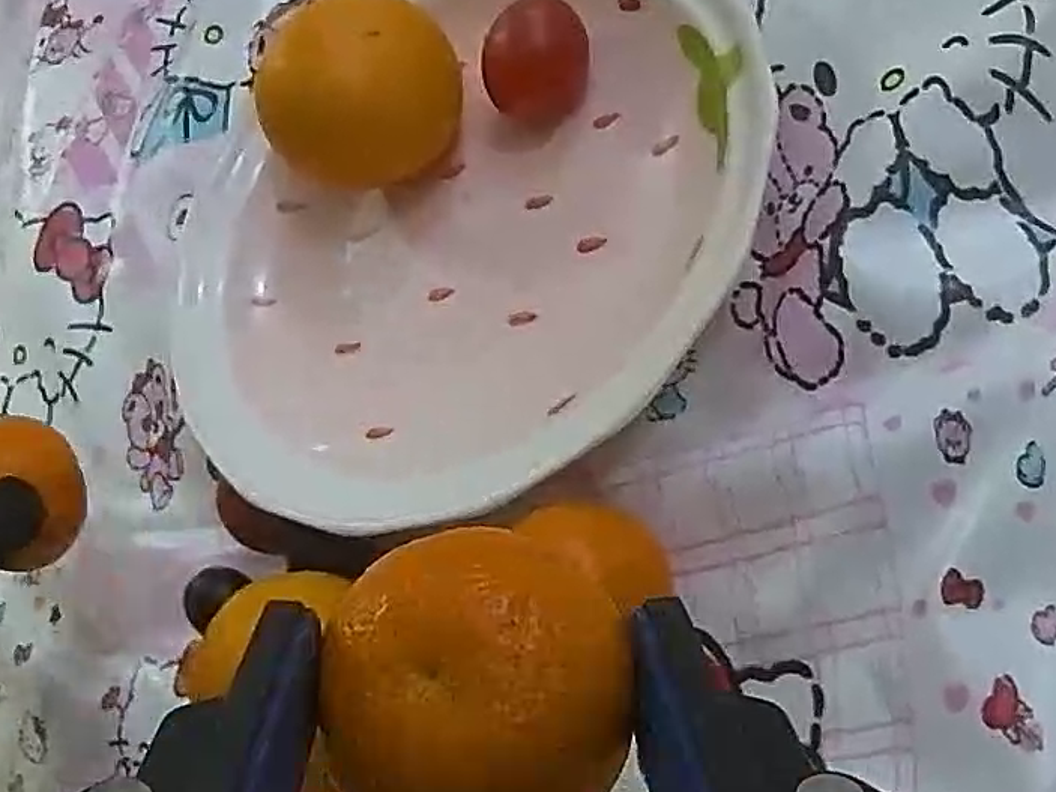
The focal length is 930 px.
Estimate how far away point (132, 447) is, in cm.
31.5
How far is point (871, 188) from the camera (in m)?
0.194
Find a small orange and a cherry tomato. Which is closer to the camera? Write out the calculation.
Small orange: pixel (473, 663), depth ~ 10.7 cm
Cherry tomato: pixel (531, 59), depth ~ 25.5 cm
Compare the depths: 10.7 < 25.5
Closer: small orange
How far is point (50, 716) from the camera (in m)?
0.285
